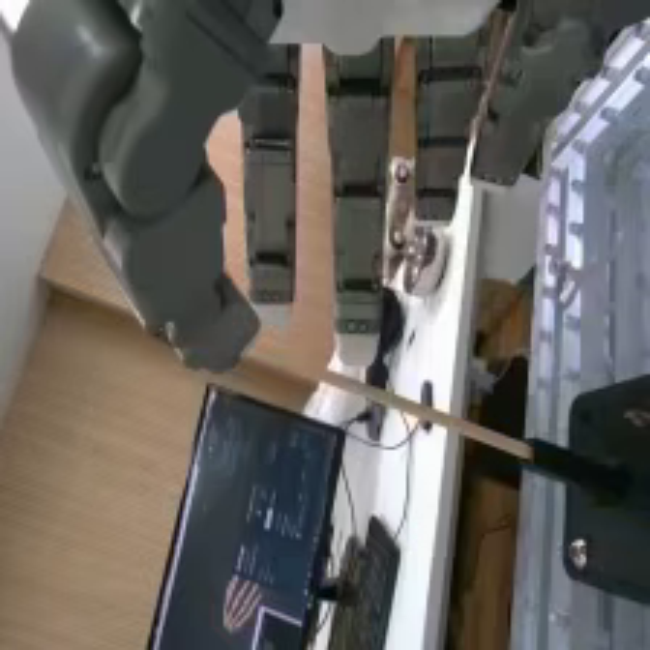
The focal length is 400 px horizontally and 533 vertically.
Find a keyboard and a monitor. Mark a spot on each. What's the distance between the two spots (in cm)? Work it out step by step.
Keyboard: pixel (361, 625), depth: about 70.3 cm
Monitor: pixel (248, 552), depth: about 85.5 cm
Offset across the image: about 23.4 cm
Depth offset = 85.5 - 70.3 = 15.2 cm
Distance = sqrt(offset across the image^2 + depth offset^2) = sqrt(23.4^2 + 15.2^2) = 27.9 cm
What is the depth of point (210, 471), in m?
0.89
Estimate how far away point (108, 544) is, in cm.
236.4
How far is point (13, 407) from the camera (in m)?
2.44
